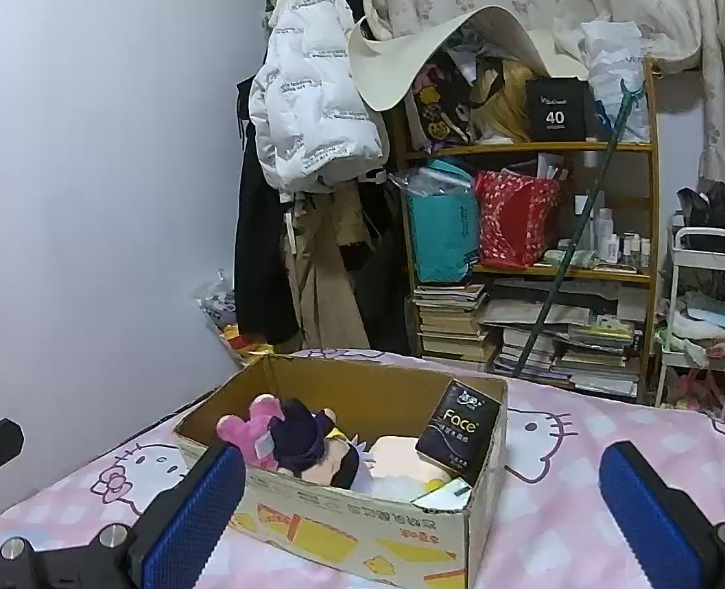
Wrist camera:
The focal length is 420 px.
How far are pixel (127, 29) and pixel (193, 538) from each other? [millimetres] It comes to 1493 mm.
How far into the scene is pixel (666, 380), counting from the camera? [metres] Its depth is about 0.886 m.
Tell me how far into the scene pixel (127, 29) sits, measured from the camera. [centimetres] 100.6 cm or so.
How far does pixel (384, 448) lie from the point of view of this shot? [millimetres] 350 mm from the camera.
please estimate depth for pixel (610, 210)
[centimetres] 97.9 cm or so.
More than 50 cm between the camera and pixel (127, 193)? Yep.
